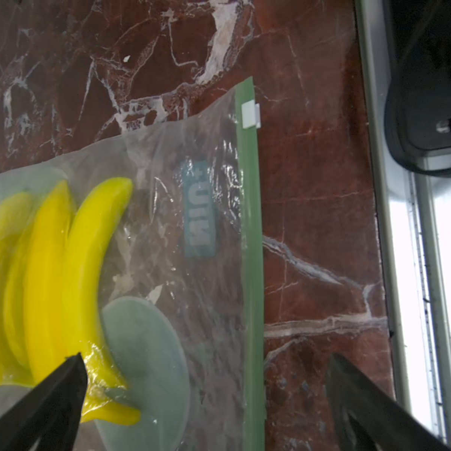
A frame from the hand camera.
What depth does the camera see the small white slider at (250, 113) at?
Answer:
approximately 152 millimeters
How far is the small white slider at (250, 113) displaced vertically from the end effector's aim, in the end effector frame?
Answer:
up: 75 millimeters
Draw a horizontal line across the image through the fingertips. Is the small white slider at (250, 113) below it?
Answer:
no
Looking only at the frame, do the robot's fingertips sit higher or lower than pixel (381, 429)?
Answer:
higher
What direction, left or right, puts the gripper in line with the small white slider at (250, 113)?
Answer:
right
